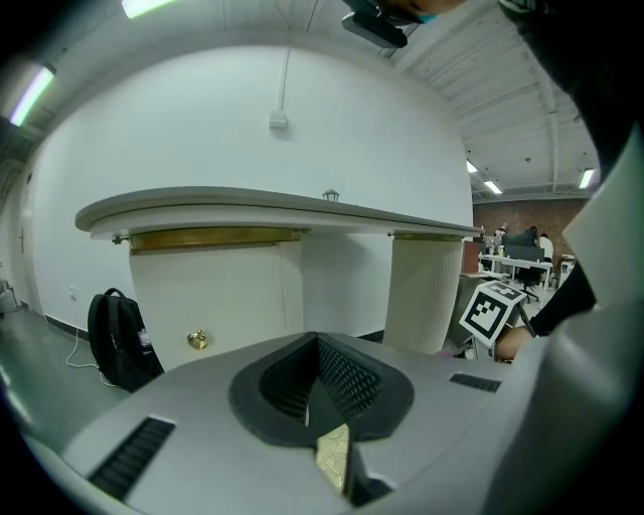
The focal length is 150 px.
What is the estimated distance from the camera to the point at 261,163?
62.0 cm

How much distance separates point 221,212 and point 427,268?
0.57 meters

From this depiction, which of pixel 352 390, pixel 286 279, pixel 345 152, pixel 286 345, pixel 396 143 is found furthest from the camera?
pixel 396 143

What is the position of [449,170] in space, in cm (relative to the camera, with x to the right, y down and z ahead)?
(113.7, -76.0, 98.1)

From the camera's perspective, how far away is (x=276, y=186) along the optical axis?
0.65 metres

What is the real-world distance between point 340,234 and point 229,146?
70.5 centimetres

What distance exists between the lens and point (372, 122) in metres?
0.74

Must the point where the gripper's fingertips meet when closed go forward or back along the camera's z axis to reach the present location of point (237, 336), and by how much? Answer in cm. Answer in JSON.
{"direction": "forward", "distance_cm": 7.7}

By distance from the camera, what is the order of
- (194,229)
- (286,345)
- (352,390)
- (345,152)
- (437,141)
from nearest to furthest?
1. (352,390)
2. (286,345)
3. (194,229)
4. (345,152)
5. (437,141)

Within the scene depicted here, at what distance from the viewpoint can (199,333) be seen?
151 millimetres

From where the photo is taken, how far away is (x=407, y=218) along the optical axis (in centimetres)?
25.2

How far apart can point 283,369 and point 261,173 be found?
75.8cm

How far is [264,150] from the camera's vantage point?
24.19 inches

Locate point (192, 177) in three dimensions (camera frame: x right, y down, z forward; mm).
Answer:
(-589, -373, 540)

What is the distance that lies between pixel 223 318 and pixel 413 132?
1453 millimetres

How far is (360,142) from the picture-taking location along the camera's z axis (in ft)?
2.40

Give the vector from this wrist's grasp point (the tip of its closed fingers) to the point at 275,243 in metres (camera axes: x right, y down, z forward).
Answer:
(-0.075, -0.074, 0.118)

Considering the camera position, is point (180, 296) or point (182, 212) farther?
point (180, 296)

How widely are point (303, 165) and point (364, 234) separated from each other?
0.48m

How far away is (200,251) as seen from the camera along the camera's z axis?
0.16 m

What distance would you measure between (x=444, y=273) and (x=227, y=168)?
974 mm

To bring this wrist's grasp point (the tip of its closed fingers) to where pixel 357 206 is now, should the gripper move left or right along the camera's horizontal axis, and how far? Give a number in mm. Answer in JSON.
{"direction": "right", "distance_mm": 43}

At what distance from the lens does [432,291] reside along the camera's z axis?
452 mm

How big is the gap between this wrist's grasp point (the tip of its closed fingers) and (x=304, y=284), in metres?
0.65

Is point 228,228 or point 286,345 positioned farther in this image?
point 228,228

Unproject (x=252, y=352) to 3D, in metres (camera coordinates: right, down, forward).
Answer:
(-0.039, 0.056, 0.076)
